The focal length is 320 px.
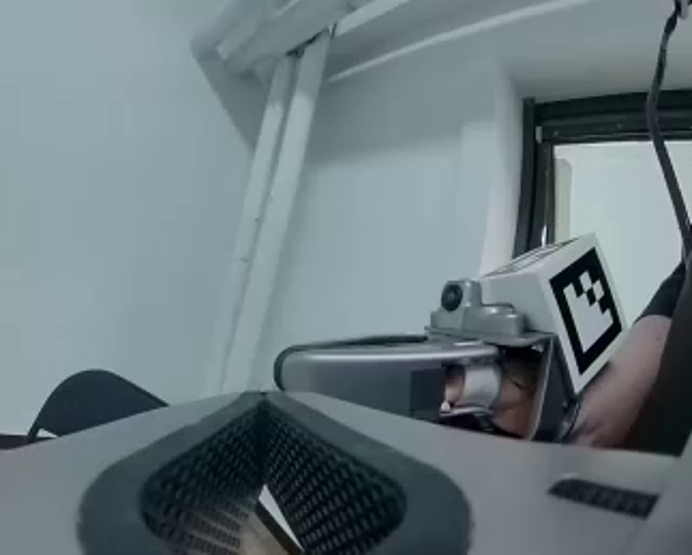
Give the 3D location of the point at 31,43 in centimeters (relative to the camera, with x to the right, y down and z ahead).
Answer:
(-119.6, -92.5, 68.2)

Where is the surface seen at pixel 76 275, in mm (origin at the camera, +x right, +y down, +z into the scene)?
(-1094, 19, 1035)

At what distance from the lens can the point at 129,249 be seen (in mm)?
1189

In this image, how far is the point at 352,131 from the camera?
1.227m

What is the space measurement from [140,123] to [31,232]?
66.7 cm

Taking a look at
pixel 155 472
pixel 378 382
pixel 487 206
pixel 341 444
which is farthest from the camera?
pixel 487 206

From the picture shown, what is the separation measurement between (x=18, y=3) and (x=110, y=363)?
166.6 centimetres

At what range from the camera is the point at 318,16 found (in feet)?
3.128

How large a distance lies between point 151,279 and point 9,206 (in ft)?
2.250

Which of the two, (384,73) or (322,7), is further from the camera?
(384,73)

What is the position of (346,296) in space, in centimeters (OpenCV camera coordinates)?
(0.1, 6.8, 114.1)

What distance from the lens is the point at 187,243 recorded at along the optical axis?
138.9 centimetres

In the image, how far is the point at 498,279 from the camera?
19.5cm

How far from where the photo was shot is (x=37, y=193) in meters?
0.860

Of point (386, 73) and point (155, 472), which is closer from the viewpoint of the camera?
point (155, 472)

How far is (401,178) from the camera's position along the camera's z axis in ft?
3.458

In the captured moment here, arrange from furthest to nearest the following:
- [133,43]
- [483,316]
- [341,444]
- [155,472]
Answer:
[133,43] → [483,316] → [341,444] → [155,472]

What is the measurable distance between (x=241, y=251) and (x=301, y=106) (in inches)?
24.33

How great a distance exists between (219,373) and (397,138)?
1.126m

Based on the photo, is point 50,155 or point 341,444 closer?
point 341,444

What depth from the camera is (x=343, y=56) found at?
4.169 ft

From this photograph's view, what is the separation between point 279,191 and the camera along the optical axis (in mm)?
1123

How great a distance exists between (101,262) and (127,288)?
0.166 m
